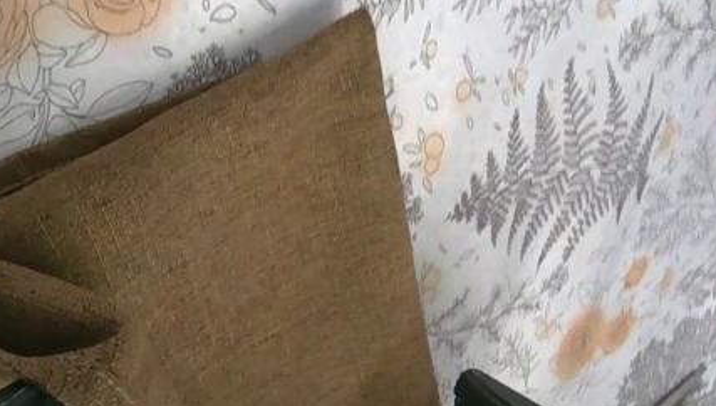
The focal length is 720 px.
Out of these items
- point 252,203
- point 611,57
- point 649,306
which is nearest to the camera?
point 252,203

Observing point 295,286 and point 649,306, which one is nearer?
point 295,286

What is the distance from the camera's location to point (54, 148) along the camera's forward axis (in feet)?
0.62

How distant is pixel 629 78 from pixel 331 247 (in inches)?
7.70

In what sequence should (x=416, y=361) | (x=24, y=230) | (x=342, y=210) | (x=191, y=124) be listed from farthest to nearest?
(x=416, y=361) > (x=342, y=210) > (x=191, y=124) > (x=24, y=230)

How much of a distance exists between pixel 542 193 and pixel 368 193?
130 mm

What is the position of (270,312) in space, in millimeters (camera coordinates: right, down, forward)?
(-31, 39, 249)

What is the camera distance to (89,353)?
174 millimetres

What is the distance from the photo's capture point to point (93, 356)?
17.3 centimetres

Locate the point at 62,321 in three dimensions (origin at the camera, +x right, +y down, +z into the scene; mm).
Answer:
(-77, 30, 178)

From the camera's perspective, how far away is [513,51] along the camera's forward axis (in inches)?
12.10

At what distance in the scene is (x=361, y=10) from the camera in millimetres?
233

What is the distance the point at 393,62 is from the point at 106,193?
11.8 centimetres

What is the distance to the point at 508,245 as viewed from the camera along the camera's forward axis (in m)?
0.35

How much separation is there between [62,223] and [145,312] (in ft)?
0.13

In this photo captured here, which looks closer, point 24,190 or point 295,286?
point 24,190

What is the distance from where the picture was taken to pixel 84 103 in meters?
0.19

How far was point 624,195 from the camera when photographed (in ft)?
1.33

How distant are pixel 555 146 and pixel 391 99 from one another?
0.11 metres

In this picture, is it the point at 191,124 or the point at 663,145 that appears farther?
the point at 663,145

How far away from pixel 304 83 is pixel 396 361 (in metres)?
0.12

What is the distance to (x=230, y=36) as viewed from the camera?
0.22m

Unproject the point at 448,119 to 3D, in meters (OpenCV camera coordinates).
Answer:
(0.034, -0.031, 0.293)
